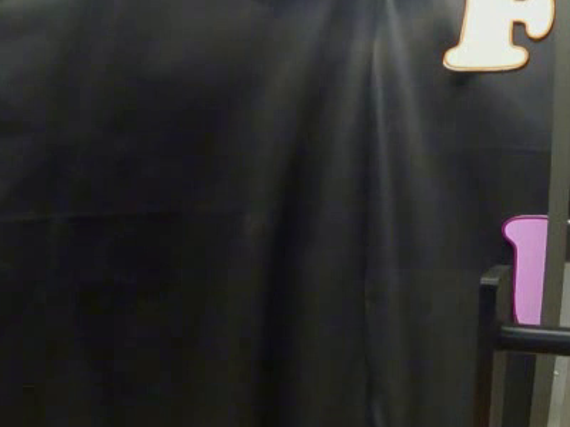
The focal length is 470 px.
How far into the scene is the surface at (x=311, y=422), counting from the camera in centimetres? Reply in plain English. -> Relative to the camera, the surface at (x=311, y=422) sits at a depth of 68.2 centimetres.
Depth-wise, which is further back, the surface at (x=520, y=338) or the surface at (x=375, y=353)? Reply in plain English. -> From the camera's viewpoint, the farther of the surface at (x=520, y=338) and the surface at (x=375, y=353) is the surface at (x=375, y=353).
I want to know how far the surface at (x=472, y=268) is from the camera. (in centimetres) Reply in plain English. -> The distance between the lens and the surface at (x=472, y=268) is 72.2 centimetres.
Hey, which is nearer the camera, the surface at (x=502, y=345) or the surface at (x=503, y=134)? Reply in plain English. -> Depth-wise, of the surface at (x=502, y=345) and the surface at (x=503, y=134), the nearer is the surface at (x=502, y=345).
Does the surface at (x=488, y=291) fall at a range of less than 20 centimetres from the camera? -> yep
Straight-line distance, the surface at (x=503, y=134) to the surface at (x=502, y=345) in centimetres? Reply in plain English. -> Measured point to point, the surface at (x=503, y=134) and the surface at (x=502, y=345) are 69.7 centimetres apart.
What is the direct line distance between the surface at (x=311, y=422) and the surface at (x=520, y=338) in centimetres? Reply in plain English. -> The estimated distance from the surface at (x=520, y=338) to the surface at (x=311, y=422) is 67.2 centimetres.
